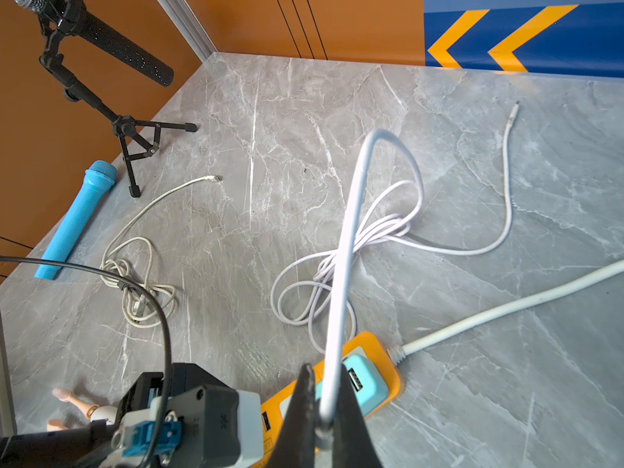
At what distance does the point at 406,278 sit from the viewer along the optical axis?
0.257 metres

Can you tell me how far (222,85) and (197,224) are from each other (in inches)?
13.95

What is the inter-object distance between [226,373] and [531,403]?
0.898 ft

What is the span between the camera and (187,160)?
0.517 m

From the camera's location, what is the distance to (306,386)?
82mm

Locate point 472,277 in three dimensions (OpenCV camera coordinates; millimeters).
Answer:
(147, 37, 234)

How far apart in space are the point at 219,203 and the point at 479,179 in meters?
0.359

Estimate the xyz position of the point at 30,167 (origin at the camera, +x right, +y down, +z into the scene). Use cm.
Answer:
(-60.4, -13.4, 58.7)

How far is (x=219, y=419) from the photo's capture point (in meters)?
0.135

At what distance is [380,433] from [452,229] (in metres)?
0.184

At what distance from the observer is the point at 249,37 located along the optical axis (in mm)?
615

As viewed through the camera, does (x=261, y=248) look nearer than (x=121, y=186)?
Yes

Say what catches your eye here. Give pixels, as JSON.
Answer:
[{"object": "white cable", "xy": [346, 243]}]

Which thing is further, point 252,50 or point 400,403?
point 252,50

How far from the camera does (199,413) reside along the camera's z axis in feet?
0.445

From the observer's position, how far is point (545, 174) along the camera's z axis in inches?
9.72

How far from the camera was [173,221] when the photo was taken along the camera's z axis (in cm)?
44.7

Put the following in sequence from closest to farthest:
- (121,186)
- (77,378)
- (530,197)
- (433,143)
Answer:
1. (530,197)
2. (433,143)
3. (77,378)
4. (121,186)
